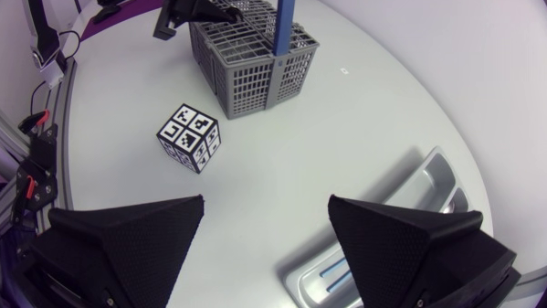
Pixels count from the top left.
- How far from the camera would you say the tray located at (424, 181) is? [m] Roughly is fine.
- 0.33 m
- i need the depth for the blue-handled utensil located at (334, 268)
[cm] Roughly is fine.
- 24 cm
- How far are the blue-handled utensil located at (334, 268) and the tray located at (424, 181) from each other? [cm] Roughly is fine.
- 25 cm
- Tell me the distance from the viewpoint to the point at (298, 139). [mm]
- 333 mm
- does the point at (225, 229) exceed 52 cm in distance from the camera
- no
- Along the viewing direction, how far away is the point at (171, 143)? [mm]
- 234 mm
